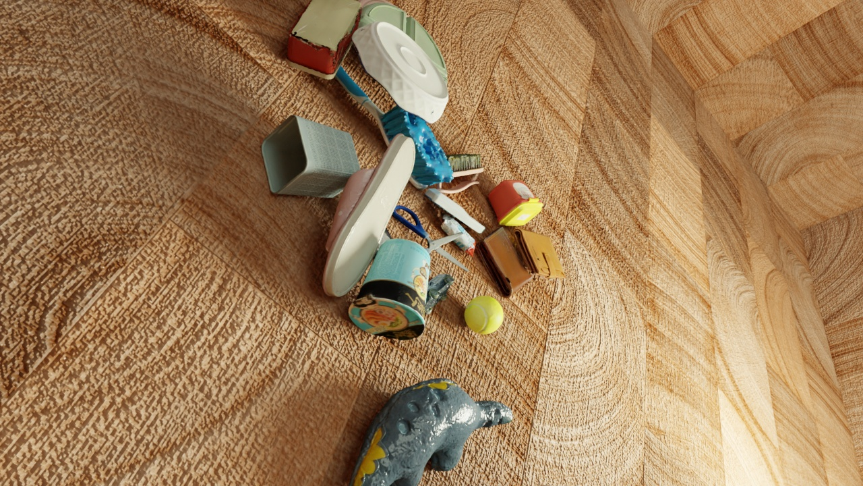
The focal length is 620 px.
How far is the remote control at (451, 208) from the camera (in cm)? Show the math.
Edge pixels: (426, 189), (483, 231)
Physical size across the line of sight ≈ 12.9 cm
Apparent size = sqrt((483 - 426)^2 + (231 - 189)^2) = 71 px
Distance = focal length * physical size / apparent size = 620 * 12.9 / 71 = 112.6 cm
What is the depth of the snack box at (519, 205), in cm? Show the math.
Edge pixels: (497, 185), (528, 222)
Physical size across the line of sight ≈ 9.8 cm
Apparent size = sqrt((528 - 497)^2 + (222 - 185)^2) = 48 px
Distance = focal length * physical size / apparent size = 620 * 9.8 / 48 = 126.6 cm
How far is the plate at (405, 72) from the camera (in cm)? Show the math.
Edge pixels: (359, 27), (441, 116)
Physical size across the line of sight ≈ 20.8 cm
Apparent size = sqrt((441 - 359)^2 + (116 - 27)^2) = 121 px
Distance = focal length * physical size / apparent size = 620 * 20.8 / 121 = 106.6 cm
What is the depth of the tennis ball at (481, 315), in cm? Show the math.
Edge pixels: (464, 315), (504, 315)
Physical size across the line of sight ≈ 6.8 cm
Apparent size = 504 - 464 = 40 px
Distance = focal length * physical size / apparent size = 620 * 6.8 / 40 = 105.4 cm
